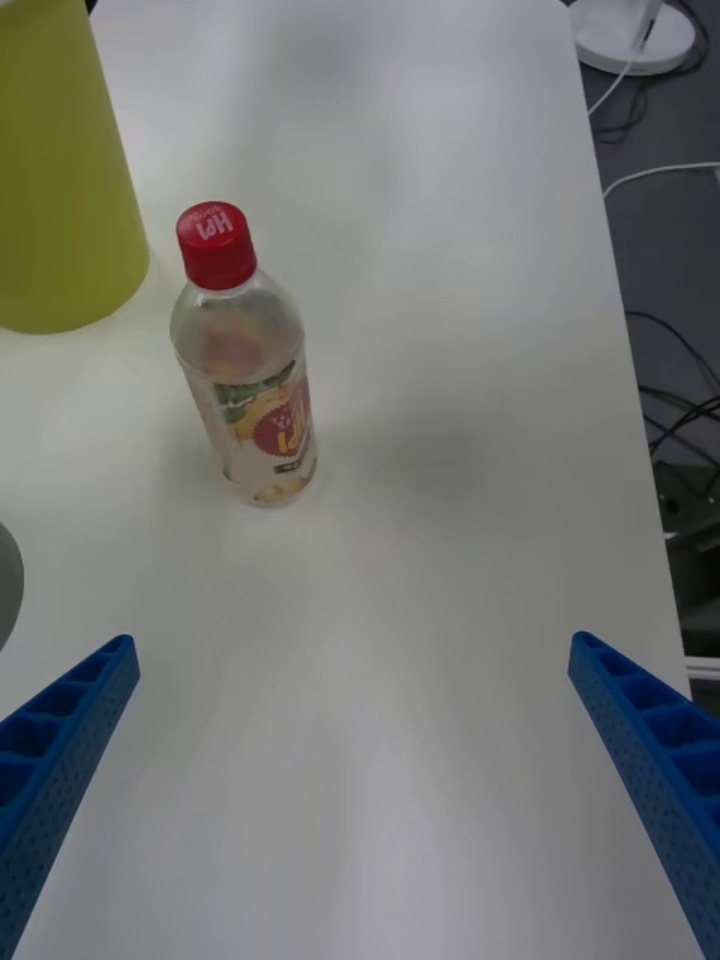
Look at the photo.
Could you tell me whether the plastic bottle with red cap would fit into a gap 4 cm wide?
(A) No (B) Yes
A
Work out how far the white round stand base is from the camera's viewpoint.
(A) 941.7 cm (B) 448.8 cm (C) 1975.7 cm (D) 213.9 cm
D
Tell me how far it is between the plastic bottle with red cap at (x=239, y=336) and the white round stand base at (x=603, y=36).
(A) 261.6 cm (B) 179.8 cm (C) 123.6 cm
A
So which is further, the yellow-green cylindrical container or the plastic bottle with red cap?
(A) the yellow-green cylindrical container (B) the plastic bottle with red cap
A
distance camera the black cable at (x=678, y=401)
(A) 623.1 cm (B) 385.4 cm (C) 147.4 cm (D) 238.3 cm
C
